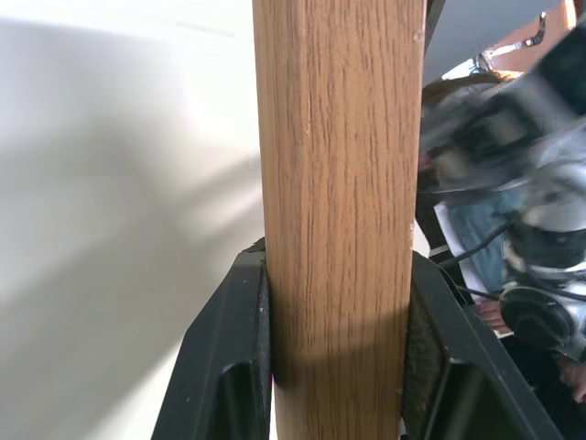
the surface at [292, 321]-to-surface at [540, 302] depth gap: 255 mm.
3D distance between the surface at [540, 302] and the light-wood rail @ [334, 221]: 347 mm.
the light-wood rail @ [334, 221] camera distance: 64 mm.
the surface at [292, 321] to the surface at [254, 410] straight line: 17 mm.
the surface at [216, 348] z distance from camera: 61 mm.
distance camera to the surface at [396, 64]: 62 mm.
